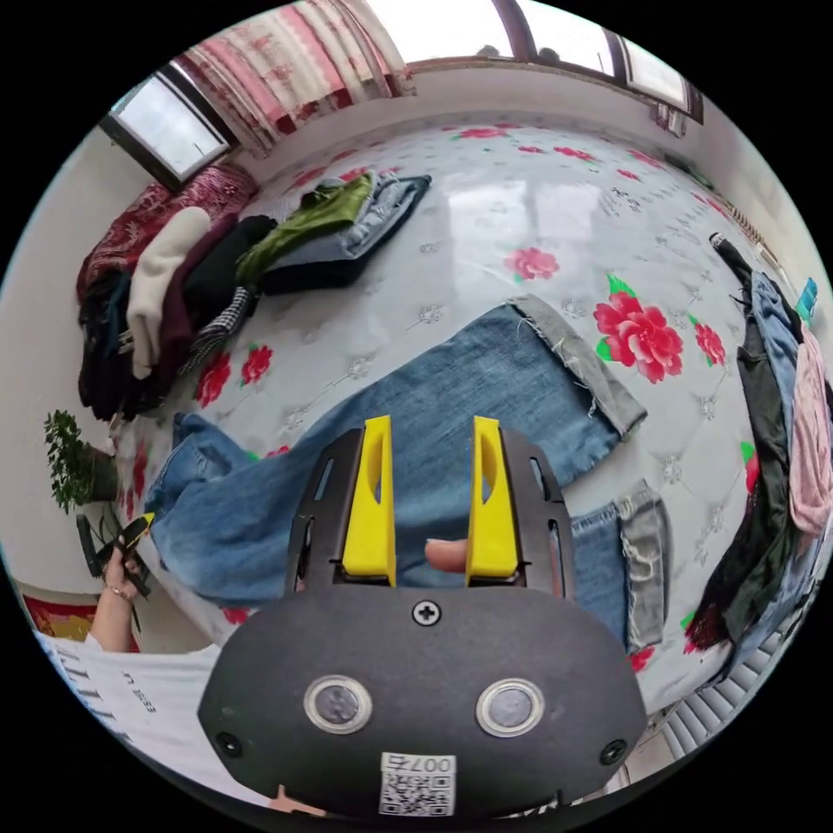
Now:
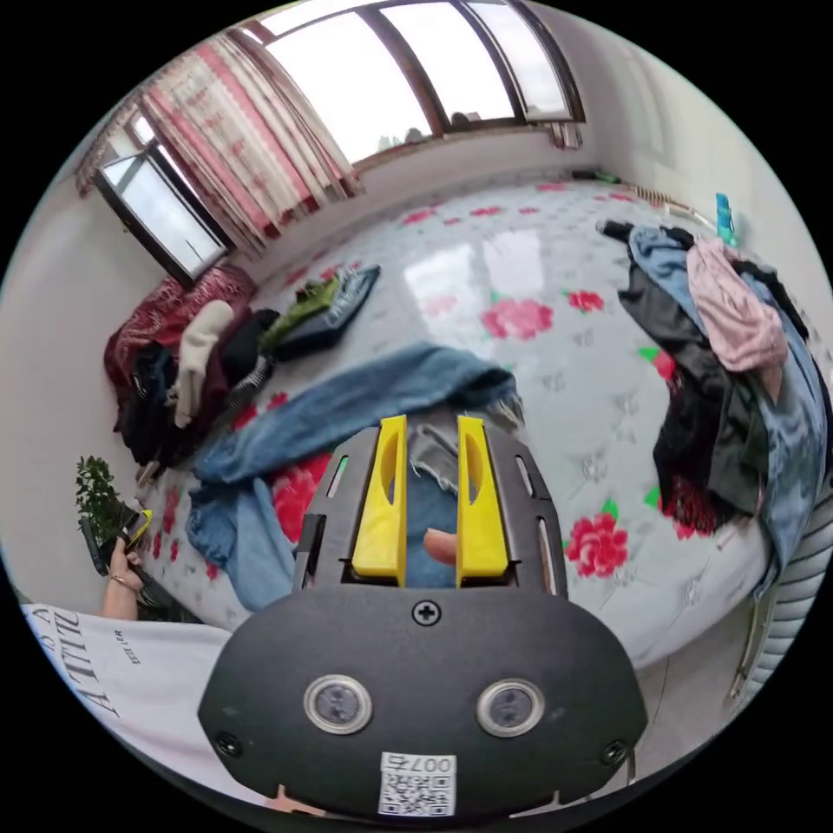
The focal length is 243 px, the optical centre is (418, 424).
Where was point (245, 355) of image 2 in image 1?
[218, 284]
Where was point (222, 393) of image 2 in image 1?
[185, 340]
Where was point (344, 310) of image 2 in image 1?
[373, 230]
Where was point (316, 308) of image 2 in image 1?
[329, 222]
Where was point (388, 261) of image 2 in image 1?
[440, 174]
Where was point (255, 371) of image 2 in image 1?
[231, 308]
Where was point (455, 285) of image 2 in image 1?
[554, 239]
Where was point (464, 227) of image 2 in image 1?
[552, 163]
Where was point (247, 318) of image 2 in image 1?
[230, 229]
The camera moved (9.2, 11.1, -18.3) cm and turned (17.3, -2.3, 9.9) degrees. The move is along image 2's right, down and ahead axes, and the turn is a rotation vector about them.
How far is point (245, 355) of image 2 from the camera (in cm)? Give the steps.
Same point in image 1: (218, 284)
Lens distortion: too large to triangulate
Depth ≈ 60.8 cm
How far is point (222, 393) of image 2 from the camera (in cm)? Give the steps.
Same point in image 1: (185, 340)
Lens distortion: too large to triangulate
Depth ≈ 55.7 cm
